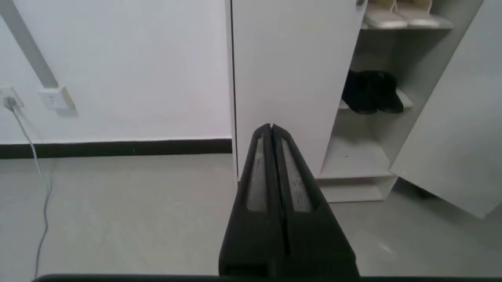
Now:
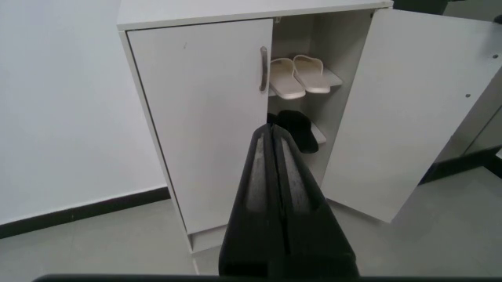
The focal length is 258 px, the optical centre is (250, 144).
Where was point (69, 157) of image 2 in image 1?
[142, 87]
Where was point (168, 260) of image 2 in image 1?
[214, 209]
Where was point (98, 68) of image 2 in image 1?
out of view
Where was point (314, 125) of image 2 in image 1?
[399, 88]
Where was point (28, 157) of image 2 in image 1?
[108, 80]
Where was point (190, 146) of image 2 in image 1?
[269, 62]
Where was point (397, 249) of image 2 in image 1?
[483, 258]
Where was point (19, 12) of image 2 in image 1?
out of view
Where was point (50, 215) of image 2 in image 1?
[116, 145]
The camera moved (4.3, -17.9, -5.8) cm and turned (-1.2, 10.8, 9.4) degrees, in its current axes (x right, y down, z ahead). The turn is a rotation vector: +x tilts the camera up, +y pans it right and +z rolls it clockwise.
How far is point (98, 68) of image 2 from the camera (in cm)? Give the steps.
In image 1: out of view, so can't triangulate
Depth ≈ 68.4 cm
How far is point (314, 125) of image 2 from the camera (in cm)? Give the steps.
In image 1: (399, 88)
Lens distortion: small
Without the rotation = (399, 88) rotated by (1.2, -10.8, -9.4) degrees = (330, 69)
Shift in y = 69 − 125 = -56 px
Pixels from centre = 69 − 144 = -75 px
Depth = (focal length × move down − pixels from centre × move ahead) ÷ shift = (258 × (-17.9) − (-75) × (-5.8)) ÷ (-56) = (-4618.2 − 435) ÷ (-56) = -5053.2 ÷ (-56) = 90.2 cm
